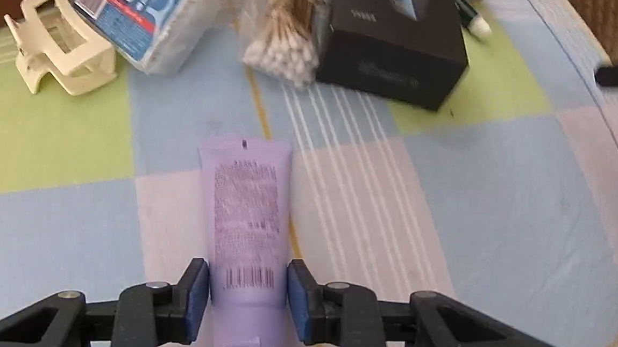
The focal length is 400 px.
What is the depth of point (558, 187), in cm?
21.0
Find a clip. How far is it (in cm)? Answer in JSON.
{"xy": [59, 49], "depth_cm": 19.6}
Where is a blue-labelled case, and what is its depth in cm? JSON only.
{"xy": [145, 6], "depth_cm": 19.8}
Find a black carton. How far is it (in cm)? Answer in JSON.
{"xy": [392, 12], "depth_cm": 20.0}
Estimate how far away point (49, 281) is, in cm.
16.7
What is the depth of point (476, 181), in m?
0.207
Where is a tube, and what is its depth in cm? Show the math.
Position in the image: (247, 226)
Edge pixels: (207, 253), (289, 253)
Span in pixels = 289 - 207 = 82 px
True span: about 3.2 cm
Depth = focal length * true span / span in pixels = 400 * 3.2 / 82 = 15.6 cm
